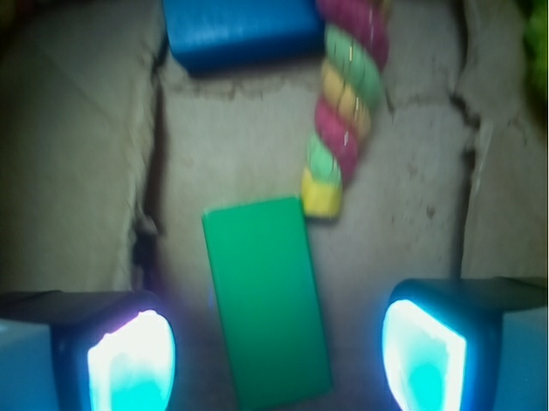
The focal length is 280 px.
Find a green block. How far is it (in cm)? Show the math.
Location: (258, 244)
Edges: (220, 312), (317, 295)
Span in pixels = sqrt((317 - 220)^2 + (312 - 295)^2) = 98 px
Real span: about 2.8 cm
Depth = focal length * real span / span in pixels = 280 * 2.8 / 98 = 8.0 cm
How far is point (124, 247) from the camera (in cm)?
9.1
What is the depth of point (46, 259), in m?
0.092
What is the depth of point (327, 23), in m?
0.070
